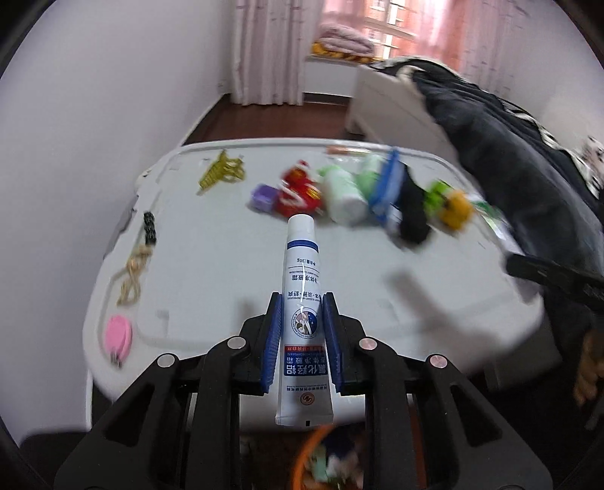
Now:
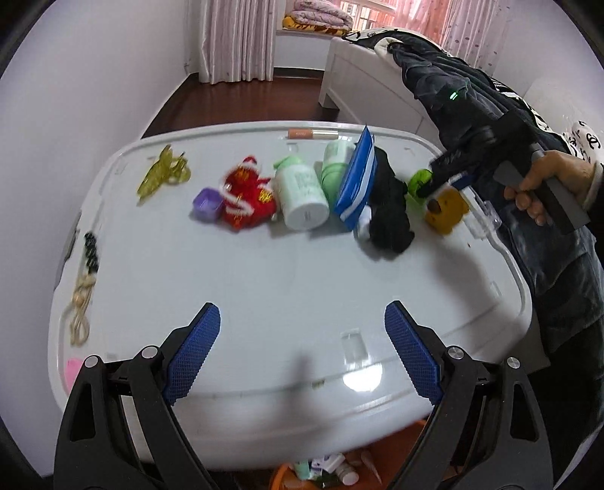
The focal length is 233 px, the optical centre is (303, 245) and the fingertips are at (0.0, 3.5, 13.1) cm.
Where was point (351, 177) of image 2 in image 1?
[382, 183]
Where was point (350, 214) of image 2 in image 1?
[382, 211]
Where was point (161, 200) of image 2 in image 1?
[217, 192]
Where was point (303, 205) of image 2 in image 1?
[346, 201]
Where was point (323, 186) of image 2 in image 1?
[360, 189]
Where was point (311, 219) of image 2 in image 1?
[351, 213]
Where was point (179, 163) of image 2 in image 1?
[237, 163]
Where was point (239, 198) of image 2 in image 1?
[293, 192]
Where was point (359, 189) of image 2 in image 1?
[390, 192]
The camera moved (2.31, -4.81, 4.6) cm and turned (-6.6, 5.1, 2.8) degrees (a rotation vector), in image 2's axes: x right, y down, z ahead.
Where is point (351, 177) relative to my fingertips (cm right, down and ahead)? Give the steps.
Match in image 1: (382, 183)
Lens distortion: too large to triangulate
Estimated depth ~ 22.1 cm
Right of the camera ~ 4.7 cm
Down from the camera ~ -6.7 cm
From the fingertips = (right, down, depth) - fingertips = (4.7, -6.7, 22.1) - (0.0, 3.5, 13.1) = (4.7, -10.2, 9.0) cm
Is that point where the fingertips would close? no
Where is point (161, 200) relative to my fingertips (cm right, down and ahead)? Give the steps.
Match in image 1: (217, 192)
Lens distortion: too large to triangulate
Estimated depth ~ 24.8 cm
Right of the camera ~ -17.8 cm
Down from the camera ~ -5.6 cm
From the fingertips = (right, down, depth) - fingertips = (-17.8, -5.6, 24.8) - (0.0, 3.5, 13.1) = (-17.8, -9.1, 11.7) cm
Is that point where the fingertips would close? no
